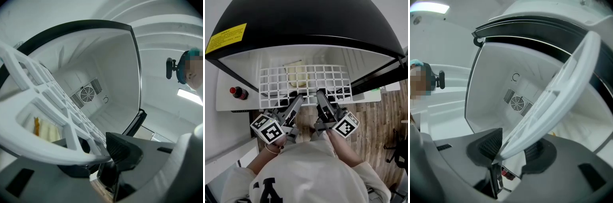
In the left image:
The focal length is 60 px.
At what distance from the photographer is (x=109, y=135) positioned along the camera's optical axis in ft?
0.271

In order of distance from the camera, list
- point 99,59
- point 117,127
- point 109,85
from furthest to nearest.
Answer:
1. point 109,85
2. point 117,127
3. point 99,59

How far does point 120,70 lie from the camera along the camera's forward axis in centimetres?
22.9

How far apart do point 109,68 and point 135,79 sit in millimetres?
122

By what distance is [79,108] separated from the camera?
316 mm

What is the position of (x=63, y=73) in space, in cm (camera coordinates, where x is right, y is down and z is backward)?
(-16.0, -12.0, -21.3)

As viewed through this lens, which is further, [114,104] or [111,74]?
[114,104]

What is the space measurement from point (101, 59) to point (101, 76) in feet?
0.316

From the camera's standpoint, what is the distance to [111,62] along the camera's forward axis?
0.225m

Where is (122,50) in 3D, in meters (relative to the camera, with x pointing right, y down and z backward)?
(0.072, -0.170, -0.161)

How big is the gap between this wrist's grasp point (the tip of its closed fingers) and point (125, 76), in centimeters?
22.5

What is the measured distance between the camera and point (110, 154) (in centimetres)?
7.8

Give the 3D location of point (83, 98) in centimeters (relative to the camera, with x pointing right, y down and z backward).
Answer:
(-9.7, -1.4, -31.2)

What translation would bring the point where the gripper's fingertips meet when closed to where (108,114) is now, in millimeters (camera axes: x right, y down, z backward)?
(44, 32, -276)

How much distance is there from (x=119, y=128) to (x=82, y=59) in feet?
1.274

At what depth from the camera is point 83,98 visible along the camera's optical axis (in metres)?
0.309

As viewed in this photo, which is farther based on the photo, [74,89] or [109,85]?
[109,85]

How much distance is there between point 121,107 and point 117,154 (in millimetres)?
339

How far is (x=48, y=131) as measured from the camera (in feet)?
0.505

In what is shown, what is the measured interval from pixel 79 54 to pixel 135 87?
0.245 meters

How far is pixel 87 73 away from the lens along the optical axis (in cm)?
27.9

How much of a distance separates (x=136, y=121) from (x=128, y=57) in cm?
31.4

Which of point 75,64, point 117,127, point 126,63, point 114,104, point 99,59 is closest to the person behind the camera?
point 126,63

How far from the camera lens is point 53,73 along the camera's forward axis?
17.8 cm

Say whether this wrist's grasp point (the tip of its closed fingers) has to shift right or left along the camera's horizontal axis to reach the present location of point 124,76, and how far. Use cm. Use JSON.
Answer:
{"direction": "right", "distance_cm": 9.9}

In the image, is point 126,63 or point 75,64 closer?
point 126,63

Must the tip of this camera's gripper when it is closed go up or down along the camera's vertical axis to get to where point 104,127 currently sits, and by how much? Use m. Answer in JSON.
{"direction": "down", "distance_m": 0.099}
